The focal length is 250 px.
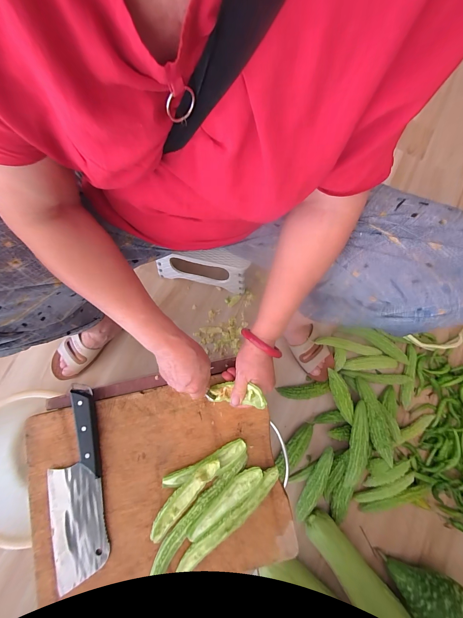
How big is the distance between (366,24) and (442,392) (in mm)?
821

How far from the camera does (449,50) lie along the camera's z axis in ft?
0.502

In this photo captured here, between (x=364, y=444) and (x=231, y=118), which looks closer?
(x=231, y=118)

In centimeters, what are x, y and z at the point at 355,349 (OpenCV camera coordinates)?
(32.8, 10.8, 66.6)

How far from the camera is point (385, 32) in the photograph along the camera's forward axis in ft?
0.460

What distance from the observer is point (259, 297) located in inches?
27.30

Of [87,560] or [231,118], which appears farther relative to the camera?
[87,560]

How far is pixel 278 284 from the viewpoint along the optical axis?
14.32 inches

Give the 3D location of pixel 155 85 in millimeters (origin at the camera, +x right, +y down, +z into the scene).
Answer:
(-51, -149, 168)

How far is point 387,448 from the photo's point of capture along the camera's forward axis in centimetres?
56.5

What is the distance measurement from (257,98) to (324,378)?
62.2cm

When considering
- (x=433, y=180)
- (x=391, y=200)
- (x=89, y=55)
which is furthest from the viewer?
(x=433, y=180)

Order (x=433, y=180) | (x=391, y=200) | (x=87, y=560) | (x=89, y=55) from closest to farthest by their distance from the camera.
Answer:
(x=89, y=55) → (x=391, y=200) → (x=87, y=560) → (x=433, y=180)

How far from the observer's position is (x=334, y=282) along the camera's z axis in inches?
14.89

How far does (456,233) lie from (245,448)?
1.336 feet

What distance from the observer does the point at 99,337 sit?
0.587 metres

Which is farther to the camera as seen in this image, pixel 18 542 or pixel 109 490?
pixel 18 542

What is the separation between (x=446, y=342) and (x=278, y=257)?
26.27 inches

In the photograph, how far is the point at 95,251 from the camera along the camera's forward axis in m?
0.295

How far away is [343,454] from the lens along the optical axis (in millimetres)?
600

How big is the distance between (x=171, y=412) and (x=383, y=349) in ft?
1.892

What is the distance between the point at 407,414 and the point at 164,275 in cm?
75.4

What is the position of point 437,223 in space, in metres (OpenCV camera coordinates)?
(0.240, -0.099, 0.293)
